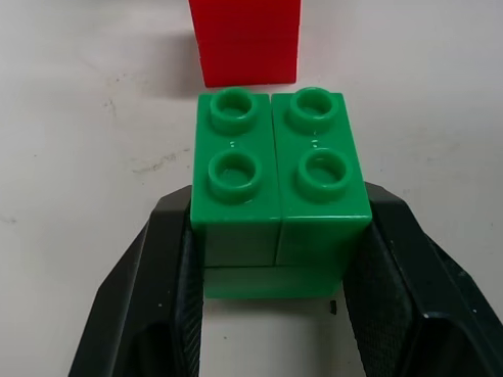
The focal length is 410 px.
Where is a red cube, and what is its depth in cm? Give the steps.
Position in the image: (245, 4)
Opposite edges: (190, 7), (300, 7)
Apparent span = 300 - 190 = 110 px
Actual span ≈ 3.0 cm
Distance = focal length · actual span / apparent span = 410 · 3.0 / 110 = 11.2 cm
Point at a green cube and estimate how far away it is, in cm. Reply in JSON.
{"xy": [274, 179], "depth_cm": 7.6}
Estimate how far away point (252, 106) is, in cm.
8.6
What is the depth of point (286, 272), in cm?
8.9
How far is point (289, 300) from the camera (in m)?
0.093
